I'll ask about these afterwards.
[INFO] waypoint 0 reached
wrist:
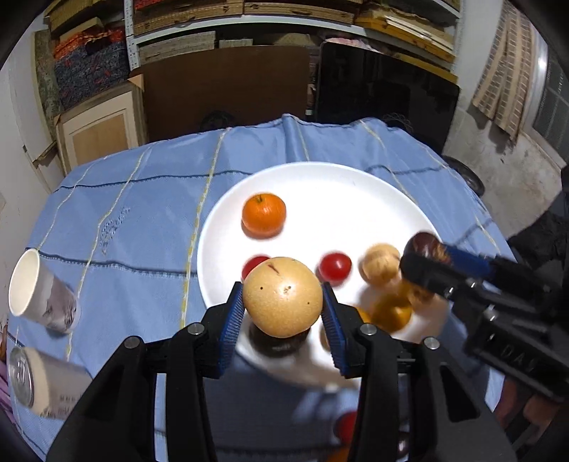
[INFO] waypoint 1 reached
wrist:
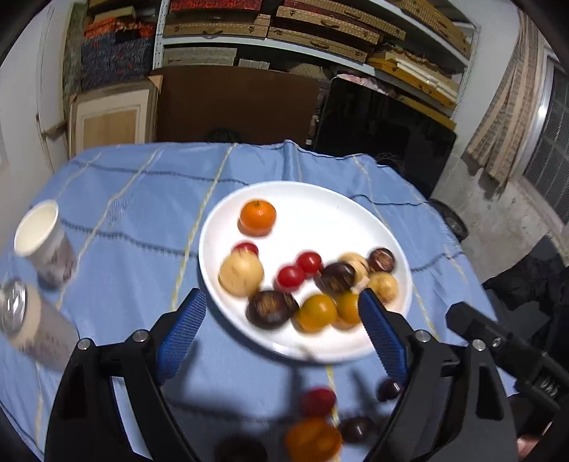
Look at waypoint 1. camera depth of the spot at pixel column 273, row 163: 17 inches
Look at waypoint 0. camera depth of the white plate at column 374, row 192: 10 inches
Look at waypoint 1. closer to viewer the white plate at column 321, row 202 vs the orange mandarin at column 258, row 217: The orange mandarin
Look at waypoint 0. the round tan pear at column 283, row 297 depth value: 4 inches
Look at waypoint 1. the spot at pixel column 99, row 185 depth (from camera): 11 inches
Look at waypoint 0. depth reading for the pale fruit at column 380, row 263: 7 inches
